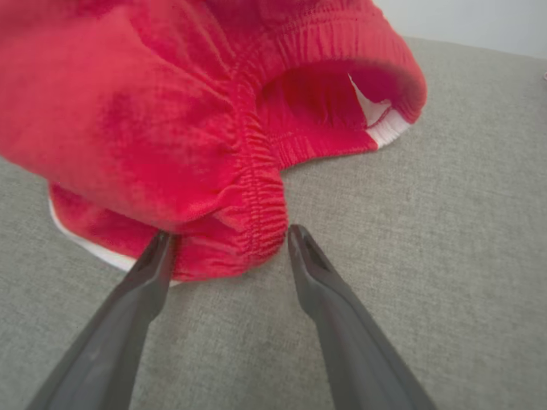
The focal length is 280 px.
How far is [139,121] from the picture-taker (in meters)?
0.081

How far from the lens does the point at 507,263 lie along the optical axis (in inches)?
4.81

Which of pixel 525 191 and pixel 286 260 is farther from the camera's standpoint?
pixel 525 191

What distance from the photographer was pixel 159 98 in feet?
0.271

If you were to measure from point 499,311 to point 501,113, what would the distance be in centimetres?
14.3

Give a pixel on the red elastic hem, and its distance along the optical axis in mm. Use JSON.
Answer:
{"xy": [242, 228], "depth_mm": 99}

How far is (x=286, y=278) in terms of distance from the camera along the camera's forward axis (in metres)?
0.114

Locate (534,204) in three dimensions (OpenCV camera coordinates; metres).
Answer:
(0.125, 0.000, 0.143)

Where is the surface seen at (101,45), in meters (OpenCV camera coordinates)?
(-0.051, -0.048, 0.080)

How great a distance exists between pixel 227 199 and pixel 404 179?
10.0 cm

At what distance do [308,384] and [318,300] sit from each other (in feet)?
0.112

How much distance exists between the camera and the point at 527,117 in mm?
193

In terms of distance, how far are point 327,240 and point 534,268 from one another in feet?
0.280

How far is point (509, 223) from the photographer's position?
5.33 inches

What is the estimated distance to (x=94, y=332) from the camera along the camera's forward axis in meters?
0.060

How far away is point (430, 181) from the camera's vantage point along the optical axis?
151 mm

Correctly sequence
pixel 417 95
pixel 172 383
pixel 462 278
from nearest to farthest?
1. pixel 172 383
2. pixel 462 278
3. pixel 417 95

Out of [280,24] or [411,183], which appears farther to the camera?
[411,183]
